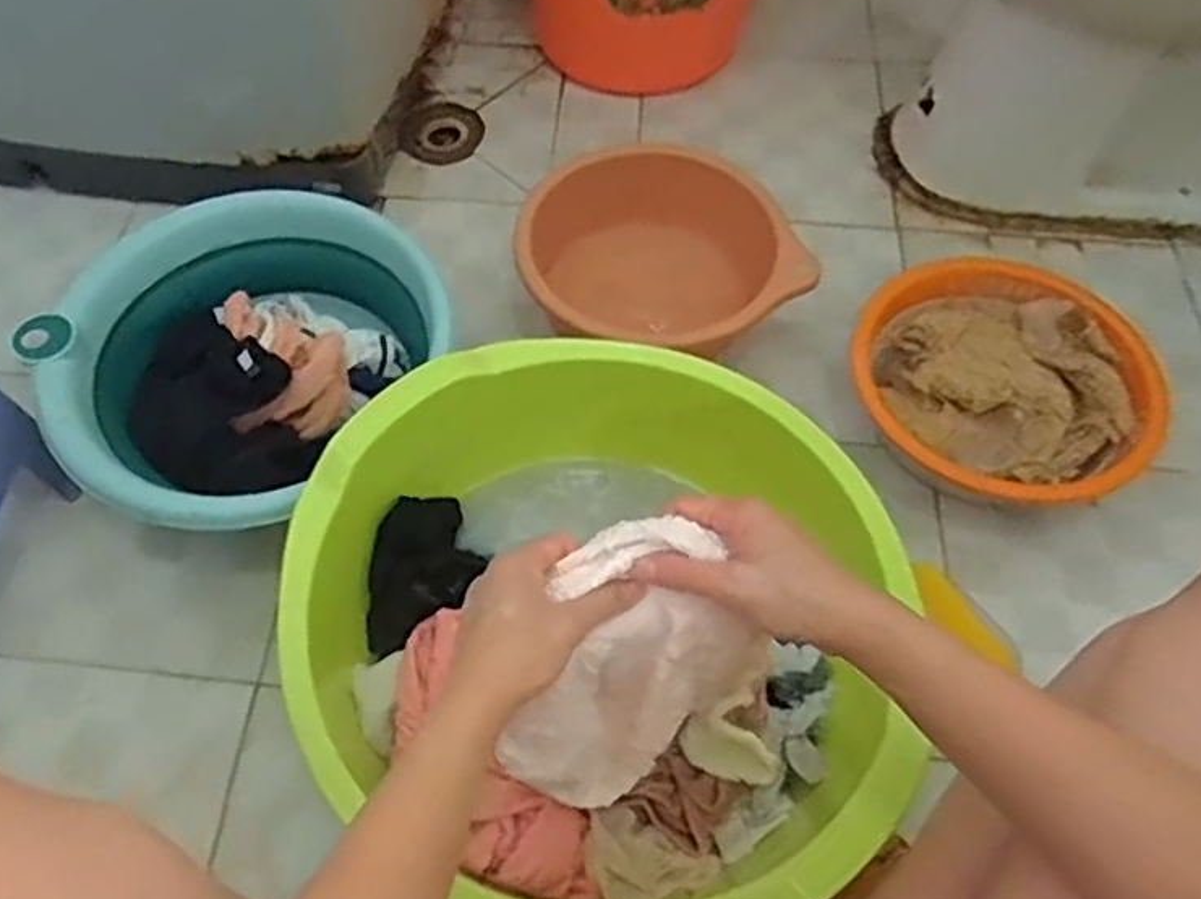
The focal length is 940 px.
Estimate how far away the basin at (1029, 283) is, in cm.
89.2
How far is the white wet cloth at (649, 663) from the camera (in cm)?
55.4
